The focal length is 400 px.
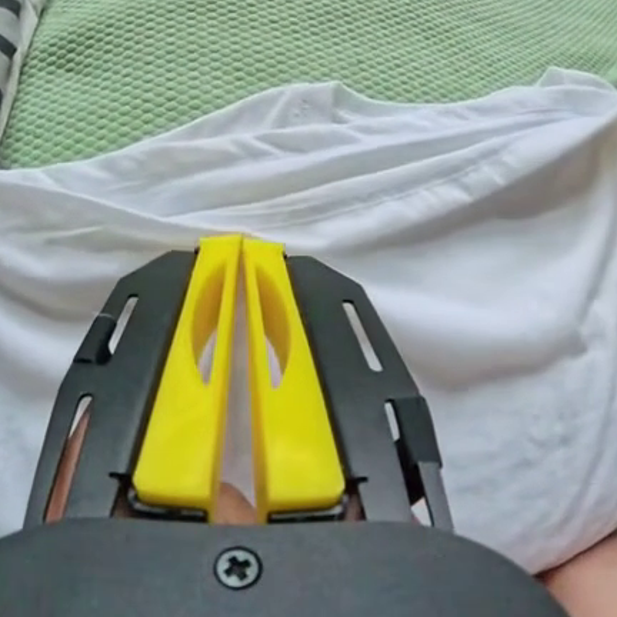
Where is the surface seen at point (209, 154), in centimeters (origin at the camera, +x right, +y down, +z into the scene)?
(-5.6, -8.7, 21.2)

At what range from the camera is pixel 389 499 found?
0.068 m

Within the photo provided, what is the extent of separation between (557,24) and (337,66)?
0.286 metres

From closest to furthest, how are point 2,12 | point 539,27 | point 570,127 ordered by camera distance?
point 2,12 → point 570,127 → point 539,27

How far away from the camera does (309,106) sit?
0.228 m

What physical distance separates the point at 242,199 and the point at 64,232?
0.103 m

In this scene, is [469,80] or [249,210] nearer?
[249,210]

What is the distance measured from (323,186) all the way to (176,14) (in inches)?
6.90

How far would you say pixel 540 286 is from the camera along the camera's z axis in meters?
0.247

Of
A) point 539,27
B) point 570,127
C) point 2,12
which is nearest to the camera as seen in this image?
point 2,12

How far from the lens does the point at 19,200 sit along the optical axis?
180 millimetres

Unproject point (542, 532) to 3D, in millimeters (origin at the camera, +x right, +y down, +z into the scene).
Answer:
(165, 156, 234)

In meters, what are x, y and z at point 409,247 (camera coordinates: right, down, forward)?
(0.060, -0.035, 0.232)

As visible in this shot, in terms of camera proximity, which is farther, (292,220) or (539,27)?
(539,27)

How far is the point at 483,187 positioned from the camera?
242 millimetres

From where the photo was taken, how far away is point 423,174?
0.235 m

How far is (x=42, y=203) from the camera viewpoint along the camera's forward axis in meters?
0.187

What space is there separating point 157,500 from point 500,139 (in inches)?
11.22

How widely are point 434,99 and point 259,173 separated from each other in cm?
14.3

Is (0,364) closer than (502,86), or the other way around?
(0,364)

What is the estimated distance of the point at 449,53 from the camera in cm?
26.6

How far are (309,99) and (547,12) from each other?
1.082 ft

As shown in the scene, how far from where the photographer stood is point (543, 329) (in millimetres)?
243
